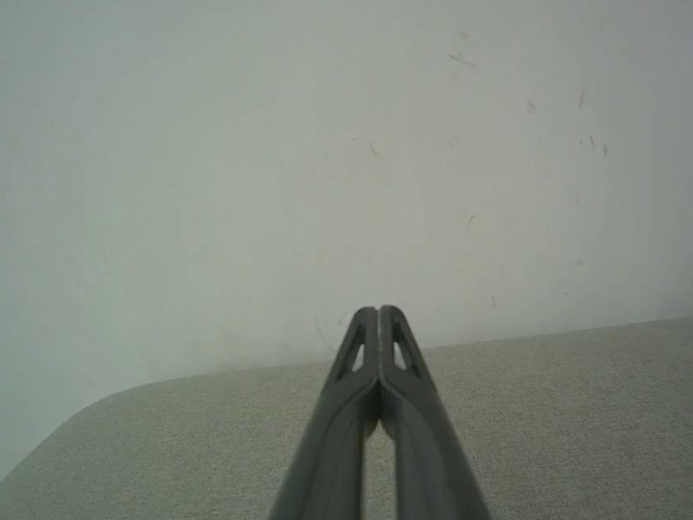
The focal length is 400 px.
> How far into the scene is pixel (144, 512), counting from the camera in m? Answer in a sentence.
Pixel (144, 512) appears at a camera distance of 0.307 metres.
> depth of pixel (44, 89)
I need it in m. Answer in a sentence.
Pixel (44, 89) sits 0.532 metres from the camera.
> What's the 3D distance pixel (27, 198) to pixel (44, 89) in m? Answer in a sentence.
A straight line from pixel (27, 198) to pixel (44, 89) would be 0.151 metres long.
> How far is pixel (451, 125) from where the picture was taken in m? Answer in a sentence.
From the viewpoint of this photo, pixel (451, 125) is 0.492 metres away.
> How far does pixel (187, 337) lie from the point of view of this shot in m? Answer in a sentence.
The distance between the lens and pixel (187, 337) is 0.636 metres.
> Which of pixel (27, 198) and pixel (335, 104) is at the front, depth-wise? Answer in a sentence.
Comparing pixel (27, 198) and pixel (335, 104), the smaller distance from the camera belongs to pixel (335, 104).
